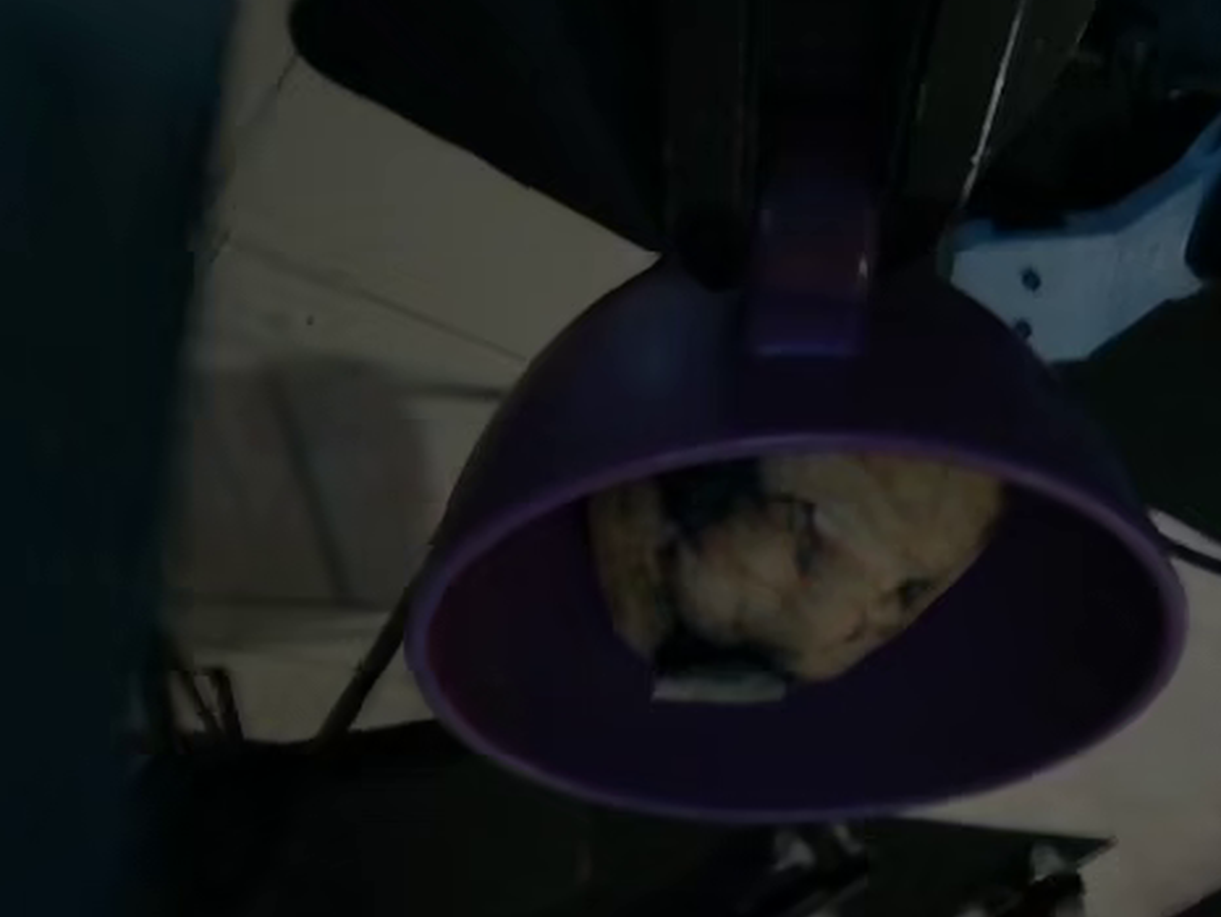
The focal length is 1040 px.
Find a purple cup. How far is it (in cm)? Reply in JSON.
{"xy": [1049, 645], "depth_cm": 14.1}
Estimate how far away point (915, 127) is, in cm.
7.7
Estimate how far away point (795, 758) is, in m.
0.153
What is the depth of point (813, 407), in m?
0.084
